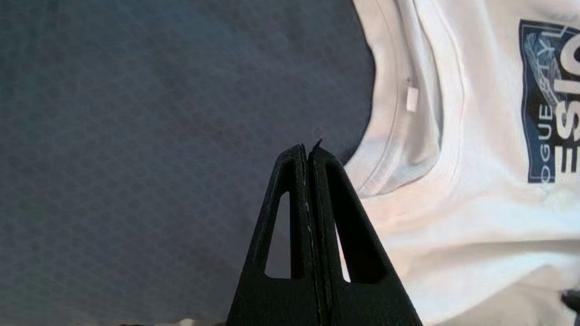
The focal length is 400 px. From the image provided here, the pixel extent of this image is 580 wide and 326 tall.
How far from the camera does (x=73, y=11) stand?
18.3 centimetres

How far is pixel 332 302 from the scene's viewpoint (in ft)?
0.257

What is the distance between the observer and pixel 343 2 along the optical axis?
0.249 m

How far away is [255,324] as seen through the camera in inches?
2.92

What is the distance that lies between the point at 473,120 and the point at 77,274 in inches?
10.97

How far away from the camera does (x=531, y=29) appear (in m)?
0.326

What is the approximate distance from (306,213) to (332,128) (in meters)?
0.158

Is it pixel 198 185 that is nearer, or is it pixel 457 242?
pixel 198 185

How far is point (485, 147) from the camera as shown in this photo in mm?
300

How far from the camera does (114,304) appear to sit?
221 mm

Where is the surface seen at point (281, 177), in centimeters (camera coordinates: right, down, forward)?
(-0.3, 0.4, 11.3)

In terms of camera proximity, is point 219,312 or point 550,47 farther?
point 550,47

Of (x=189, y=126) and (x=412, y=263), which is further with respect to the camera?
(x=412, y=263)

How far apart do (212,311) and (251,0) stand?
7.47 inches

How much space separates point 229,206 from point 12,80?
124 mm

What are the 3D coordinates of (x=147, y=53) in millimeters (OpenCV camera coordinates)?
(-73, -56, 199)

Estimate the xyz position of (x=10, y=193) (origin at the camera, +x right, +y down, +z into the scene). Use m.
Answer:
(-0.133, 0.015, 0.180)

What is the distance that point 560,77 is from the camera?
13.56 inches

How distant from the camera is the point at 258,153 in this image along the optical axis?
0.757 ft

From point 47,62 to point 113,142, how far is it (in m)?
0.047

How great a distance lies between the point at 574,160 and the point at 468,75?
0.516 ft
